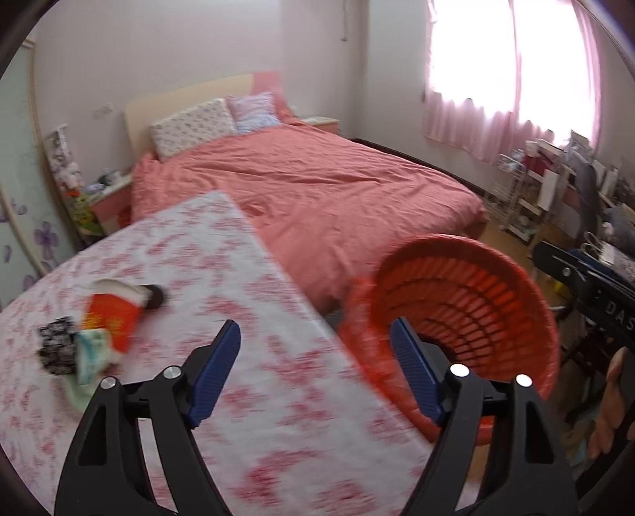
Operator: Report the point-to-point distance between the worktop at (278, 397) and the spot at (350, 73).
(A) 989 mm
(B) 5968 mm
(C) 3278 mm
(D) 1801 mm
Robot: (C) 3278 mm
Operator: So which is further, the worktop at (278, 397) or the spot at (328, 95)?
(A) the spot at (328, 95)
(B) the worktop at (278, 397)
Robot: (A) the spot at (328, 95)
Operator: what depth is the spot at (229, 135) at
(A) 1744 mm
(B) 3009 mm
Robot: (A) 1744 mm
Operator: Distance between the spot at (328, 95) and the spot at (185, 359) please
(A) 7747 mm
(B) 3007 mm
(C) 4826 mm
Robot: (B) 3007 mm
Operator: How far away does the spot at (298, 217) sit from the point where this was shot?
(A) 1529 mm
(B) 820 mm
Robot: (B) 820 mm
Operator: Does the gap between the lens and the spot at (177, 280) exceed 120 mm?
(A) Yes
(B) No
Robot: (A) Yes
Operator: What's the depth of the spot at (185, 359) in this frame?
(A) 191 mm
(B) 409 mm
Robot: (A) 191 mm
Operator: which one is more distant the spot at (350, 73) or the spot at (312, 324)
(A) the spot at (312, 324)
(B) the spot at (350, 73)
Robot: (B) the spot at (350, 73)
